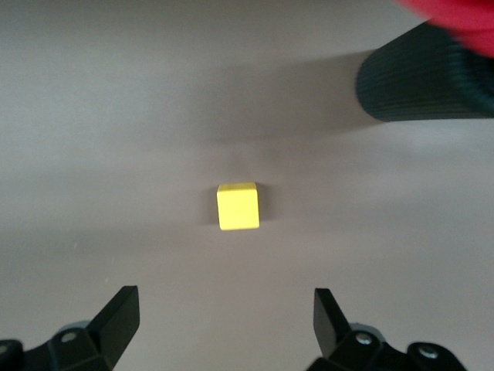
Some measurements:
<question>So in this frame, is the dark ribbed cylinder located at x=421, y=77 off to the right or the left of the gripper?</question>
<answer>right</answer>
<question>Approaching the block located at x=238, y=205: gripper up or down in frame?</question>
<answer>up</answer>
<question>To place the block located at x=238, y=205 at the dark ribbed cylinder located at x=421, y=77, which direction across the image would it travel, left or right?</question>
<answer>right</answer>
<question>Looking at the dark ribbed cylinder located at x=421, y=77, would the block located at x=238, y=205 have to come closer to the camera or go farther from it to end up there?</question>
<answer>closer</answer>
